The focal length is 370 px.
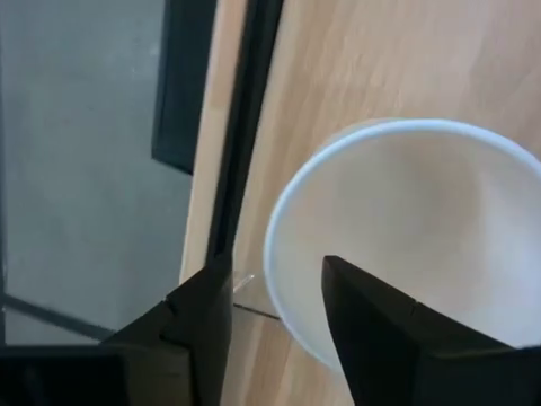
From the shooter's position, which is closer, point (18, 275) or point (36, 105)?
point (36, 105)

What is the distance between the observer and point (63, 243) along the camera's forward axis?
4.310 feet

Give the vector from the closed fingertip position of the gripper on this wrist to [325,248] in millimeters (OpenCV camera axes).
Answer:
(27, 4, 88)

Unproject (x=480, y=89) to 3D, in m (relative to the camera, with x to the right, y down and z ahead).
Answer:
(0.097, -0.053, 0.176)

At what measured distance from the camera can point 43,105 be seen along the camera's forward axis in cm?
118.9

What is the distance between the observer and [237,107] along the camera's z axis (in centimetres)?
21.6

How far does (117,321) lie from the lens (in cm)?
135.4

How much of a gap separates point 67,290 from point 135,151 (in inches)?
25.83

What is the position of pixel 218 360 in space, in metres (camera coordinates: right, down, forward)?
(-0.012, 0.035, 0.081)

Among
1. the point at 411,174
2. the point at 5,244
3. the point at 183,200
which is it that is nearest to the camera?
the point at 411,174

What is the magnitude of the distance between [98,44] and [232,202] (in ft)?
3.673

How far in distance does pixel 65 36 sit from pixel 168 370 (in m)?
1.360

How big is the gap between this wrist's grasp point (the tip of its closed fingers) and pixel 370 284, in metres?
0.032

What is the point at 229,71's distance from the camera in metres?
0.219

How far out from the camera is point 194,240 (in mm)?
260

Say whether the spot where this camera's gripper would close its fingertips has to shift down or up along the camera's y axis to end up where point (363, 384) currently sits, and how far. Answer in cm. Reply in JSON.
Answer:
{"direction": "down", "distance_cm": 1.9}

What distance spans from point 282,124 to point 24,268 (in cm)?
158.4

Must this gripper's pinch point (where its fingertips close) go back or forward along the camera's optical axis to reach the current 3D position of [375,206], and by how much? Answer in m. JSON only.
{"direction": "forward", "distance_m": 0.086}

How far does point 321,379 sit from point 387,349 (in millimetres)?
239

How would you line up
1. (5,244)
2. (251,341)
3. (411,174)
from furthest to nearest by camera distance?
(5,244) > (251,341) > (411,174)

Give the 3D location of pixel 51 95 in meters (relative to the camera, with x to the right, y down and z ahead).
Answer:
(-0.737, -0.362, 1.173)

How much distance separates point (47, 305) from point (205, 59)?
4.431 ft

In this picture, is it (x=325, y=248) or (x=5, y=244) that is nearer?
(x=325, y=248)

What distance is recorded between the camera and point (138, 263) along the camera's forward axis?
126.5 cm

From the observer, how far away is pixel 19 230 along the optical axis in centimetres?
134.3

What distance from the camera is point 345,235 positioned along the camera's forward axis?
200 mm

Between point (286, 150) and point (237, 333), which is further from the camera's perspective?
point (237, 333)
